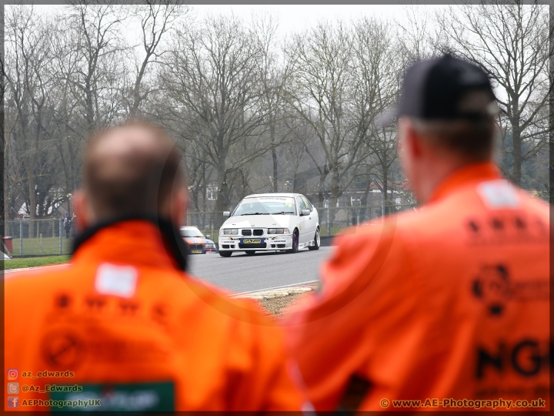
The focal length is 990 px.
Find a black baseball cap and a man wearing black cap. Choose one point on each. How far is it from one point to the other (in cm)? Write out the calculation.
Black baseball cap: pixel (445, 92), depth: about 196.3 cm
Man wearing black cap: pixel (434, 274), depth: about 186.3 cm
Difference in the image plane: about 35.6 cm
Depth difference = 196.3 - 186.3 = 10.0 cm
Distance = sqrt(difference in the image plane^2 + depth difference^2) = sqrt(35.6^2 + 10.0^2) = 37.0 cm
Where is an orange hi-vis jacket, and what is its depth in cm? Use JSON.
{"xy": [138, 336], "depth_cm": 180.9}
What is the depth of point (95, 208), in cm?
187.1
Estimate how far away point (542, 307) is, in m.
1.906
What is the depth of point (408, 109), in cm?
198.7
